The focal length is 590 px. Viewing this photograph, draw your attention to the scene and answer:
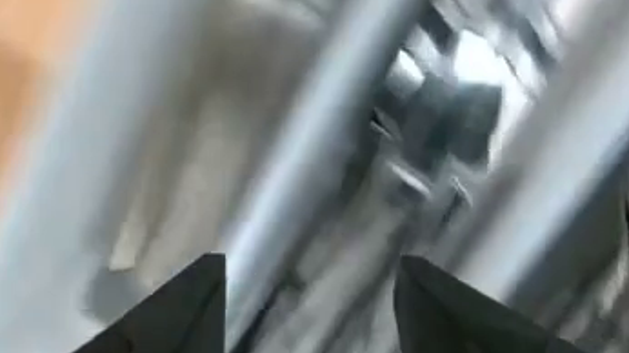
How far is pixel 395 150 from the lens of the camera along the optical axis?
15.6 cm

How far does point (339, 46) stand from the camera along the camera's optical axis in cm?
15.6

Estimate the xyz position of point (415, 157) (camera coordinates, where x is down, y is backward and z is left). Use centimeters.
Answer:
(-0.5, -15.5, -2.5)

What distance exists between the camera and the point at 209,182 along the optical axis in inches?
6.73

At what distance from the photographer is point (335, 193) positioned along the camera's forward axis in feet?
0.53

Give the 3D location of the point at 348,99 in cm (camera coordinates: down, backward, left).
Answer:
(-2.0, -15.7, -0.8)

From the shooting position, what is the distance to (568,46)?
0.14 meters

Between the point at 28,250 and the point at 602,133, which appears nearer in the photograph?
the point at 602,133

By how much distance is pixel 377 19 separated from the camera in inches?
6.01

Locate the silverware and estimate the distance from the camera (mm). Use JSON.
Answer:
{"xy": [455, 80], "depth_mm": 150}

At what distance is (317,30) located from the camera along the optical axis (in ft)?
0.51

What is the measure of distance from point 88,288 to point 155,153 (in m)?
0.05

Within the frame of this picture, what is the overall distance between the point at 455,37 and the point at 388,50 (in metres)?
0.02

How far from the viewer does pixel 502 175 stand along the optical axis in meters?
0.15

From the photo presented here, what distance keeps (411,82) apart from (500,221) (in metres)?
0.04

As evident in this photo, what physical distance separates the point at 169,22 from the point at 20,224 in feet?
0.24

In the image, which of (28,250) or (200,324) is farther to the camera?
(28,250)
